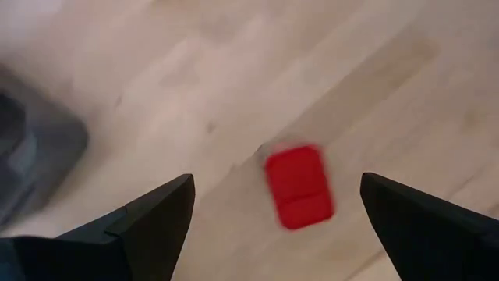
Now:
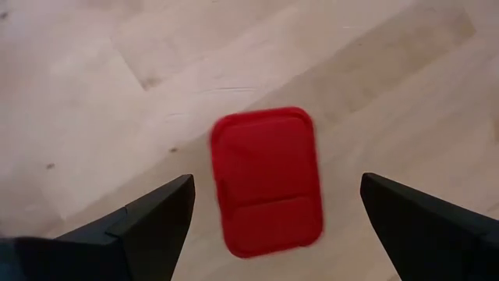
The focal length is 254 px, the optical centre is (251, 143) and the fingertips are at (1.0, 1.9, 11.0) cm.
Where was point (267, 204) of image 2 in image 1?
[300, 200]
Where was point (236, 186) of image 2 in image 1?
[282, 192]
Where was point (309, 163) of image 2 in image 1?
[319, 175]
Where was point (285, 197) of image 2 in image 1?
[309, 195]
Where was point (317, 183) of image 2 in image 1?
[326, 185]
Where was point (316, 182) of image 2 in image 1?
[325, 184]
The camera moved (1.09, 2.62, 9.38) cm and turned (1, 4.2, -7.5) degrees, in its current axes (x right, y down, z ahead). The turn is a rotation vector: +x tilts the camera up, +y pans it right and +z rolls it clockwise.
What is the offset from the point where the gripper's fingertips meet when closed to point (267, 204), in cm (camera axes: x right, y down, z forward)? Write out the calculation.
In image 1: (300, 200)
Lens distortion: small
Without the rotation = (300, 200) rotated by (-1, -4.2, 7.5) degrees = (273, 209)
Disparity in x = 273 − 267 = 6 px, too small to triangulate
Depth ≈ 11.0 cm
Right of the camera = (x − centre x) × depth / focal length = (267 − 251) × 11.0 / 254 = 0.7 cm
Down from the camera = (y − centre y) × depth / focal length = (204 − 143) × 11.0 / 254 = 2.6 cm
From the fingertips = (right, down, depth) − fingertips = (0.7, 2.6, 11.0) − (1.0, 1.9, 11.0) = (-0.3, 0.7, 0.0) cm
If I closed now, would that point be between the fingertips? yes
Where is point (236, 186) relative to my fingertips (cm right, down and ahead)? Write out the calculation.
In image 1: (282, 192)
Lens distortion: small
Without the rotation = (282, 192) rotated by (-1, -4.2, 7.5) degrees = (256, 199)
Disparity in x = 256 − 236 = 20 px
Pixels from centre = 256 − 251 = 5 px
Depth = (focal length × move right − pixels from centre × move ahead) / disparity = (254 × 1.09 − 5 × 9.38) / 20 = (276.86 − 46.9) / 20 = 229.96 / 20 = 11.5 cm
Right of the camera = (x − centre x) × depth / focal length = (236 − 251) × 11.5 / 254 = -0.7 cm
Down from the camera = (y − centre y) × depth / focal length = (186 − 143) × 11.5 / 254 = 1.9 cm
From the fingertips = (right, down, depth) − fingertips = (-0.7, 1.9, 11.5) − (1.0, 1.9, 11.0) = (-1.7, 0.0, 0.5) cm
If I closed now, would that point be between the fingertips? yes
